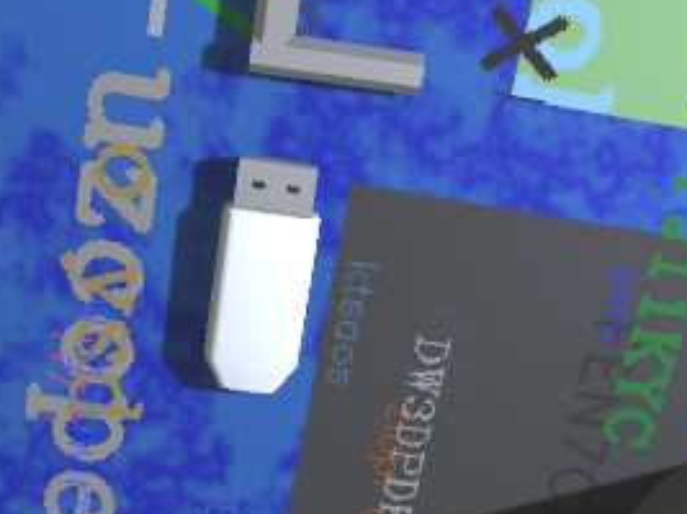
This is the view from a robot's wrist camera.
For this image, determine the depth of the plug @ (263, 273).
19.5 centimetres.
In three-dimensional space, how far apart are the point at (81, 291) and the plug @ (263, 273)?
3.6 centimetres.
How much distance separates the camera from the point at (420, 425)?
21.4 centimetres.
